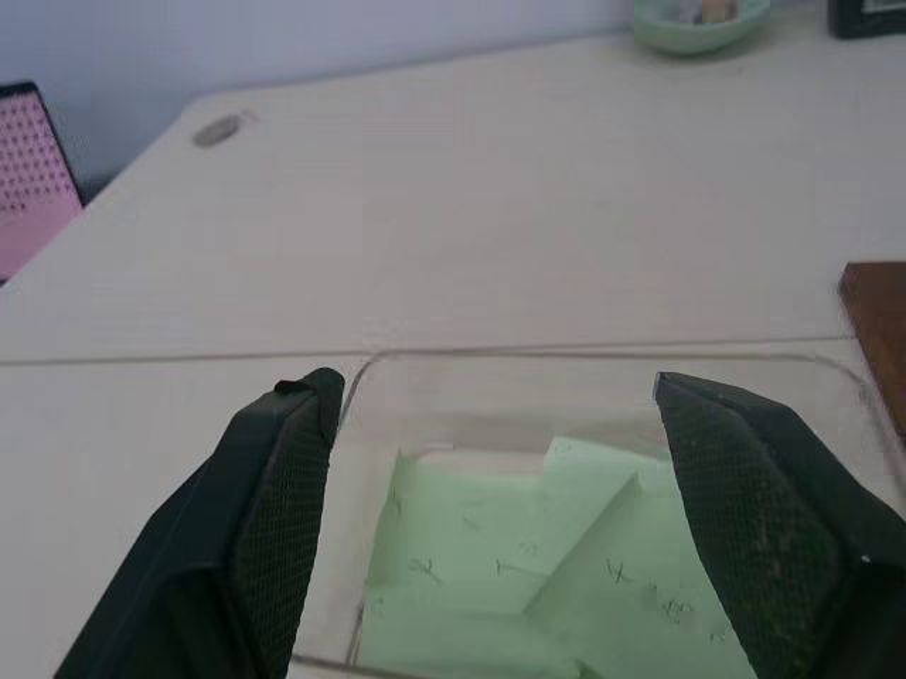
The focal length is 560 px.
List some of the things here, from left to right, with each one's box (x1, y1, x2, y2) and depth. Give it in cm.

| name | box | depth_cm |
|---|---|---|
| pink laptop | [0, 82, 82, 282] | 70.9 |
| green paper note | [365, 455, 544, 614] | 19.3 |
| green paper note | [539, 437, 670, 574] | 19.7 |

